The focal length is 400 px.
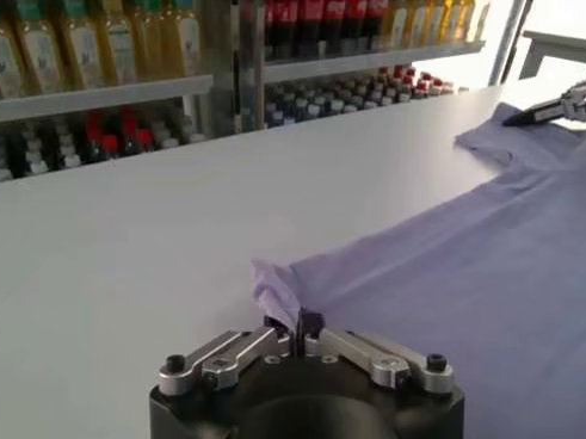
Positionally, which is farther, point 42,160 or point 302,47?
point 302,47

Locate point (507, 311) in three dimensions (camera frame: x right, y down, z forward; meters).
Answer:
(0.139, 0.060, 0.262)

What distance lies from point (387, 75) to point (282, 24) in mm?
567

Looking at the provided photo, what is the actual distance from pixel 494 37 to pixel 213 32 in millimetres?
1097

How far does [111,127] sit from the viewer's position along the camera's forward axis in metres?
0.925

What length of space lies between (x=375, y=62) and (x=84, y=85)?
772mm

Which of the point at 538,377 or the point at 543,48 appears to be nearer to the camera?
the point at 538,377

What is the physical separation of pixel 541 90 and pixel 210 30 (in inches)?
25.23

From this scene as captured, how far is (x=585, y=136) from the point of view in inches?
18.82

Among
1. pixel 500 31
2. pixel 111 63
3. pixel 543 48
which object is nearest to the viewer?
pixel 111 63

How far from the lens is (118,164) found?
37.2 centimetres

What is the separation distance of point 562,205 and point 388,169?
0.149m

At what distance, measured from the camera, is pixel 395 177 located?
0.382m

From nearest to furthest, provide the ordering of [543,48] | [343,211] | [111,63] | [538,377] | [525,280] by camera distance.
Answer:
[538,377]
[525,280]
[343,211]
[111,63]
[543,48]

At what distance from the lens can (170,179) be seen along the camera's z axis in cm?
35.2

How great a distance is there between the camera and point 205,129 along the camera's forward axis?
1.097 m

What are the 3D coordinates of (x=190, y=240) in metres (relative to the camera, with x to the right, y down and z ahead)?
(-0.075, 0.015, 0.283)

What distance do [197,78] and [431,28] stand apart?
0.760 metres

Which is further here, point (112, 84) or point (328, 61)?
point (328, 61)

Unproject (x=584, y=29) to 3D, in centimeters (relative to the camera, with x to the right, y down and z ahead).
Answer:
(87.0, -56.9, 123.9)

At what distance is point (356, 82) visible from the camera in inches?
54.87

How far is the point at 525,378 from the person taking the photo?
0.785ft

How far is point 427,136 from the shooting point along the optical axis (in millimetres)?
470
